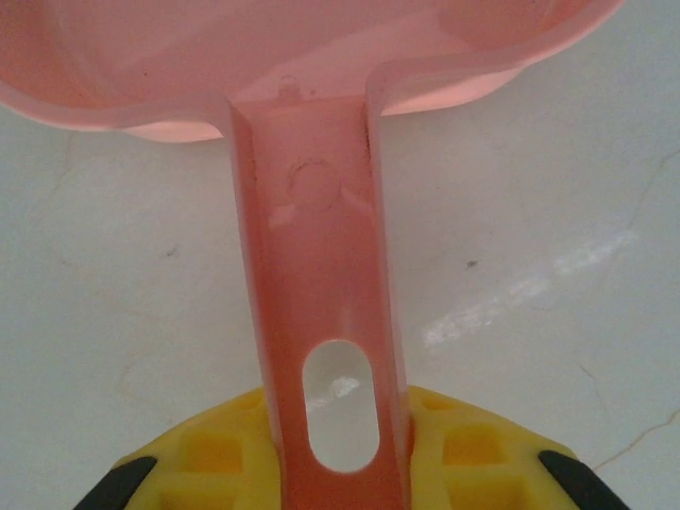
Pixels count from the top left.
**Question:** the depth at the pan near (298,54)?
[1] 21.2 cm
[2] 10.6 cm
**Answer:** 2

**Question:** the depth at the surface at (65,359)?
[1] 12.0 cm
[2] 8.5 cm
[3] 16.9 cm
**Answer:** 1

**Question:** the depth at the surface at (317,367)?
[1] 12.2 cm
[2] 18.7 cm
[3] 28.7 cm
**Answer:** 1

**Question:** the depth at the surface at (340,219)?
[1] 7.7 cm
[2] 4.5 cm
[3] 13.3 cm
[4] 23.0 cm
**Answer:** 1

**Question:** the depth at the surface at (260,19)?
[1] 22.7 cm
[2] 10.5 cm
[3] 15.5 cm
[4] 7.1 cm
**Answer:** 2

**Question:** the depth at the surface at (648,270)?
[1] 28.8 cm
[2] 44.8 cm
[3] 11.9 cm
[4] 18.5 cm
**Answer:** 3

